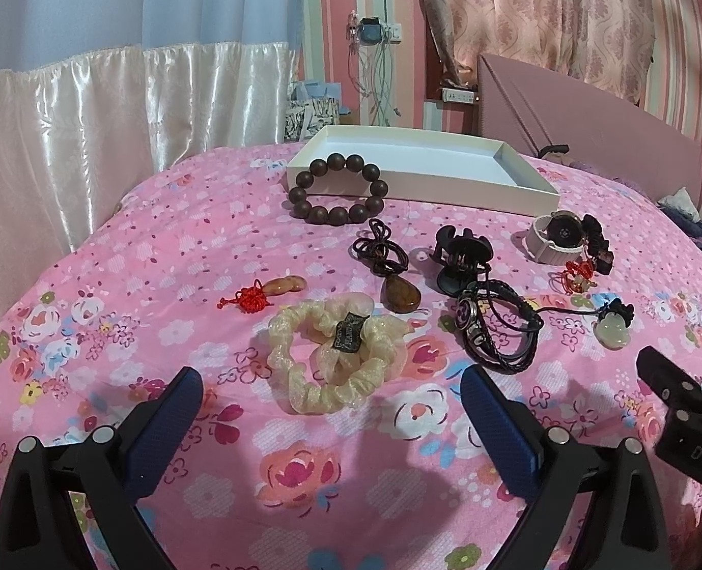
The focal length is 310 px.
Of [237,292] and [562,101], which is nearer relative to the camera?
[237,292]

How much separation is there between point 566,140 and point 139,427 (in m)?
1.684

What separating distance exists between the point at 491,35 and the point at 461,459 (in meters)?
1.553

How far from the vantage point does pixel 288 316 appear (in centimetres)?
16.7

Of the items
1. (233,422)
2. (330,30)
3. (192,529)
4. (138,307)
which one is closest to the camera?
(192,529)

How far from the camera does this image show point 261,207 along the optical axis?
319 mm

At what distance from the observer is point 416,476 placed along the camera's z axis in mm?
125

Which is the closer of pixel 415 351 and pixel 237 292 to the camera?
pixel 415 351

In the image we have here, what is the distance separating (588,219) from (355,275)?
25.8 cm

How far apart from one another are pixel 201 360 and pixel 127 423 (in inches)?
4.48

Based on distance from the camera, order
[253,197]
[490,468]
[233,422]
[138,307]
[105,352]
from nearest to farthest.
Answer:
1. [490,468]
2. [233,422]
3. [105,352]
4. [138,307]
5. [253,197]

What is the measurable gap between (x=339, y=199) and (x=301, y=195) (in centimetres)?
5.2

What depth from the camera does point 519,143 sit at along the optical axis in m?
1.165

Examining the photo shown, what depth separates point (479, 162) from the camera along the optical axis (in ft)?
1.564

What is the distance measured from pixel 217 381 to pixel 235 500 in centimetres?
7.1

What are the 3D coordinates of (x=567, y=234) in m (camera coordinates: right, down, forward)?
(0.232, -0.053, 0.274)

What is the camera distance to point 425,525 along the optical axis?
0.106 meters

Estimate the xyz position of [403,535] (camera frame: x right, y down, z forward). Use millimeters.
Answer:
(25, 107, 103)

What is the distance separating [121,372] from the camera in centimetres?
15.8

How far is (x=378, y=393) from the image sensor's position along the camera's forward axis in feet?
0.532

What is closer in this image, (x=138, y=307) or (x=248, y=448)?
(x=248, y=448)

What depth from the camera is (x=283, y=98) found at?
29.57 inches

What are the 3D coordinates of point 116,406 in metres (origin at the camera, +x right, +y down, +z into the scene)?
(-0.137, 0.073, 0.138)
